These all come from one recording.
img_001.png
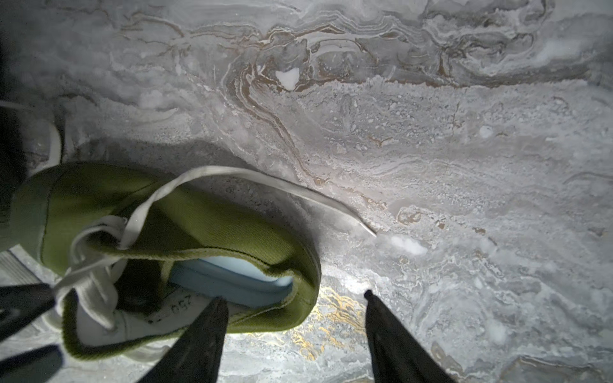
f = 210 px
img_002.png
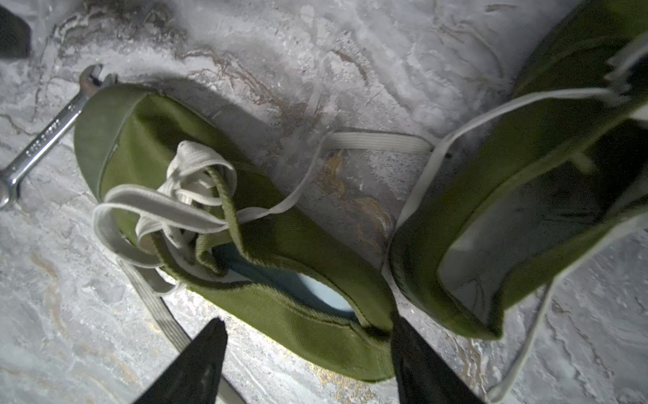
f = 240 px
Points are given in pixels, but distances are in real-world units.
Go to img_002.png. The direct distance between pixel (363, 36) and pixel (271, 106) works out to 9 cm.
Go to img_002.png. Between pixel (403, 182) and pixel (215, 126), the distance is 16 cm.
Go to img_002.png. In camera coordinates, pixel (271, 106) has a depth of 19 cm.
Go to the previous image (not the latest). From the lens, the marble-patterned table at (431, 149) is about 19 cm away.
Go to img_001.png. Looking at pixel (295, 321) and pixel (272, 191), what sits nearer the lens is pixel (295, 321).
